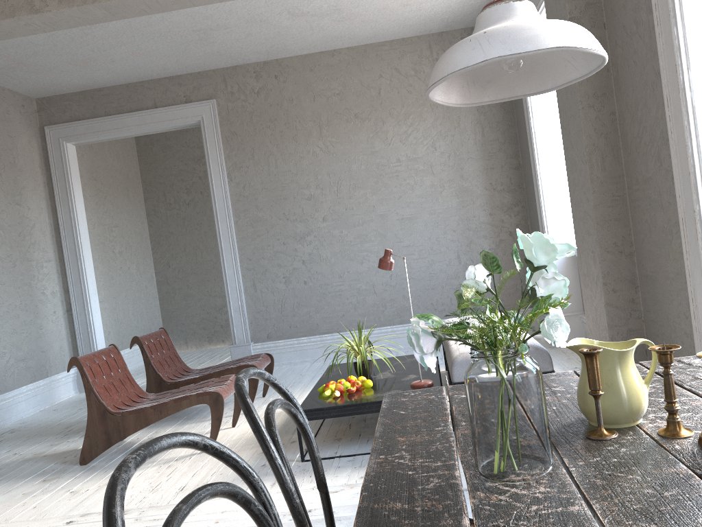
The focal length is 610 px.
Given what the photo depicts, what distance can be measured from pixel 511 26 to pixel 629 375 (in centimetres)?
71

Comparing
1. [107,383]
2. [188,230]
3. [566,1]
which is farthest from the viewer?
[188,230]

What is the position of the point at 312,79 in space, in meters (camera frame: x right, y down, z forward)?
(-0.69, -1.97, 6.51)

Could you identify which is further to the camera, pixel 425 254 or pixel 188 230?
pixel 188 230

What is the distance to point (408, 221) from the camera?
6488 millimetres

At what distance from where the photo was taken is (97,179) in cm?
784

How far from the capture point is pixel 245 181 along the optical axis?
660cm

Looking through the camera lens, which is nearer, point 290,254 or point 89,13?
point 89,13

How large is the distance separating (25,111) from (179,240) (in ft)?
9.75

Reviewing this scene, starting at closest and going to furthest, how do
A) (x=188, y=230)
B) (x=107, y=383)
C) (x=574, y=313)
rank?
(x=107, y=383), (x=574, y=313), (x=188, y=230)

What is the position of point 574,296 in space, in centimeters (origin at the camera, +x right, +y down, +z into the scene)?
(180, 30, 554)

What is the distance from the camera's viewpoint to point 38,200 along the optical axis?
654cm

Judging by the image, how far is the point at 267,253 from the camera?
6.61m

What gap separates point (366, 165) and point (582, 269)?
3.25 m

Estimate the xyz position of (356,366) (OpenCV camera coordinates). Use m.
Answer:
(-0.14, 0.69, 4.06)

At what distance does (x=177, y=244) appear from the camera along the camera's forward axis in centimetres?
908

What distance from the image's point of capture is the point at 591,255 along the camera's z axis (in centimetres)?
352

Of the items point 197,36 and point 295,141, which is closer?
point 197,36

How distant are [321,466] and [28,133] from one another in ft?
21.3

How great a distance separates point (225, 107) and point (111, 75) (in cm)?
119

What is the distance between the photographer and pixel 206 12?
5.10 meters

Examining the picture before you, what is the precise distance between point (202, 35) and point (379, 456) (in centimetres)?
529

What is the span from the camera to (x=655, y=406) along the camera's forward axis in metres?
1.29
